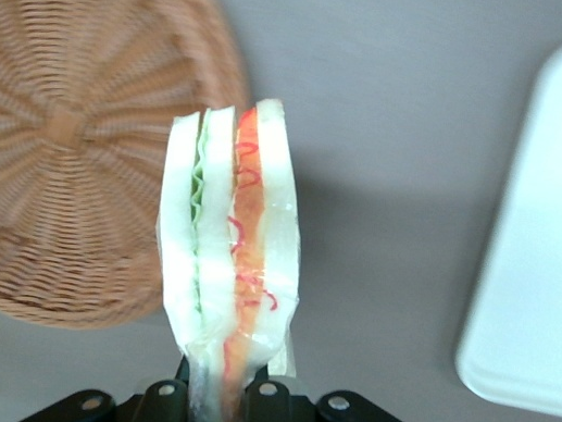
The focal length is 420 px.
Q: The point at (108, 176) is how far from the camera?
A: 32.3 cm.
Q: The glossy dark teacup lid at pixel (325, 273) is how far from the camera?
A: No glossy dark teacup lid in this image.
